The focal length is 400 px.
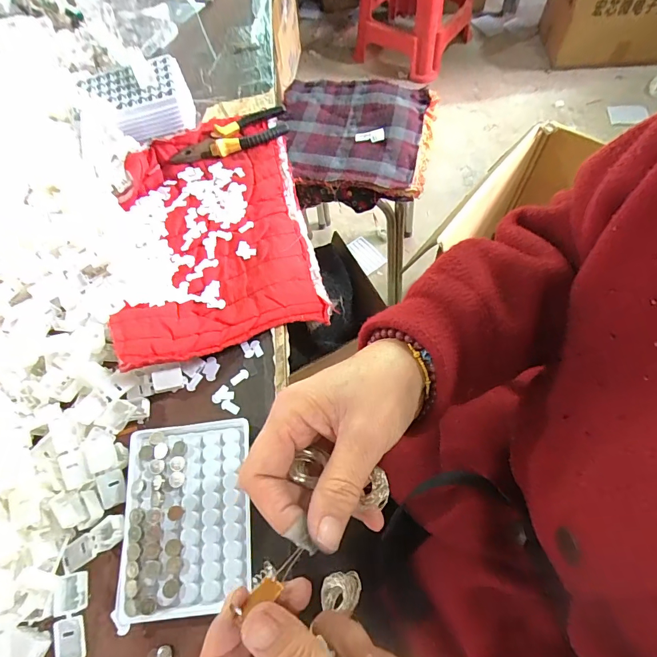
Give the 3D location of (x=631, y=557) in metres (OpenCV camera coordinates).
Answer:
(0.134, 0.101, 0.177)

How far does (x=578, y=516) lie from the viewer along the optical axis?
0.206 metres

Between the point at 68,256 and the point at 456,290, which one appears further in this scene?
the point at 68,256

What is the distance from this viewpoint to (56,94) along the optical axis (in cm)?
48.7

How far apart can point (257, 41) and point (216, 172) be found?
28.0 centimetres

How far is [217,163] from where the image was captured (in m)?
0.478

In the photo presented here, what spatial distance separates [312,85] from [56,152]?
62.7 centimetres

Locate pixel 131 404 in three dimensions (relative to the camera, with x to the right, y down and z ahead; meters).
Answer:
(-0.172, 0.066, 0.351)

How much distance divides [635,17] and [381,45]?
35.73 inches

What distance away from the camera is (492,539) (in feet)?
1.076

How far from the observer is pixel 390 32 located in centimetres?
167.5

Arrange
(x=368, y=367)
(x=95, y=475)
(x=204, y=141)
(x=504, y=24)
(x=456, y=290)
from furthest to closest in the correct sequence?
(x=504, y=24)
(x=204, y=141)
(x=95, y=475)
(x=456, y=290)
(x=368, y=367)

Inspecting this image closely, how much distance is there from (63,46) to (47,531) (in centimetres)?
61.7

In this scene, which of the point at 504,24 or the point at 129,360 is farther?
the point at 504,24

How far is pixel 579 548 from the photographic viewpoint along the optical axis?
8.01 inches

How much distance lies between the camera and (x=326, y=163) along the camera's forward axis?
802 mm

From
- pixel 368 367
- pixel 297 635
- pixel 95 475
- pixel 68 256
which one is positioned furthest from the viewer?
pixel 68 256

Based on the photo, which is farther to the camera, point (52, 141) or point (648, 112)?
point (648, 112)

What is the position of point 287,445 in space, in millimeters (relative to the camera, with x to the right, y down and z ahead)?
(-21, 59, 203)

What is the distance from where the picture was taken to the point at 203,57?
598 millimetres

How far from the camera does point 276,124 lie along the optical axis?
50.3 centimetres

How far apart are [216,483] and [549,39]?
2074mm

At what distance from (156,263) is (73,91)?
0.841ft
